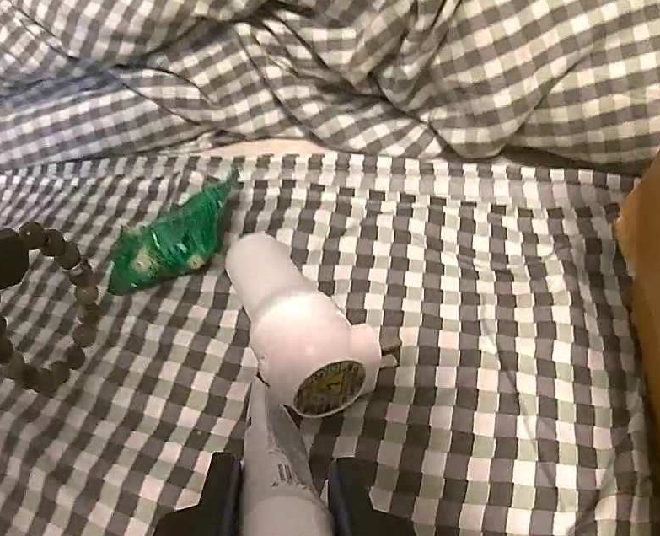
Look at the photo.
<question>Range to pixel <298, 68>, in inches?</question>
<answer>13.8 in</answer>
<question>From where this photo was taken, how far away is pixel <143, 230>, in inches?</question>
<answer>11.8 in</answer>
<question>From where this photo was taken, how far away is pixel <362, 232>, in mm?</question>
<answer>291 mm</answer>
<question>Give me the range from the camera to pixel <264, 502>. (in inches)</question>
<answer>3.8 in</answer>
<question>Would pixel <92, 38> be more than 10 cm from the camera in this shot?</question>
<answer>yes</answer>
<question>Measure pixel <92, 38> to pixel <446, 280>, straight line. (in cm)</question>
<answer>29.0 cm</answer>
